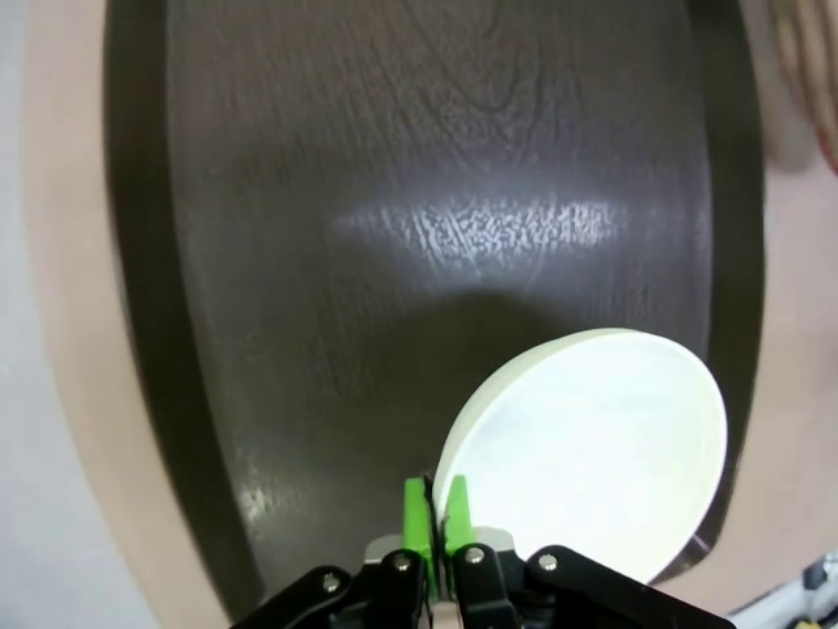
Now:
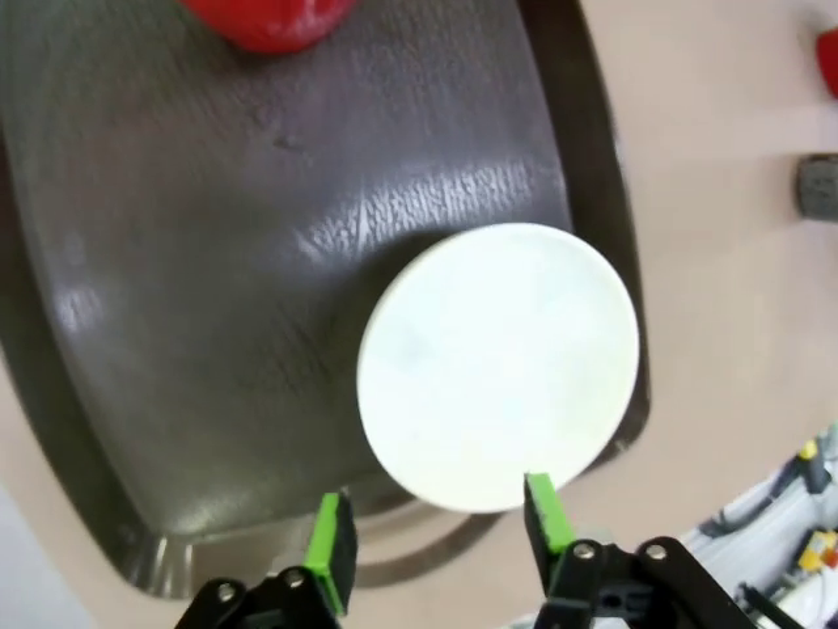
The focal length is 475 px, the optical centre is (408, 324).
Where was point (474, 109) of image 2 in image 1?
[643, 280]
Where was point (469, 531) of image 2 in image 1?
hidden
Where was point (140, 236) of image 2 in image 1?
[338, 353]
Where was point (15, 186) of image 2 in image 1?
[198, 270]
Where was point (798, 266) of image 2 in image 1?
out of view
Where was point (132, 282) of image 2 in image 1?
[321, 393]
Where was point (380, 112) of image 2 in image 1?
[572, 274]
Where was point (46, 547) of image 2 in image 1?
[155, 591]
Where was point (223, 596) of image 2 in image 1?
on the gripper
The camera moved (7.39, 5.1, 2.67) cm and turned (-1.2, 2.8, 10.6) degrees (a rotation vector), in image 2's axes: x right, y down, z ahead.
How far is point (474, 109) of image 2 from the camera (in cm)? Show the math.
Same point in image 1: (643, 280)
Lens distortion: too large to triangulate
Depth by eye ≈ 20.5 cm
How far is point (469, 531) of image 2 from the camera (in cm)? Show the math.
Same point in image 1: hidden, so can't triangulate
Depth by eye ≈ 26.2 cm
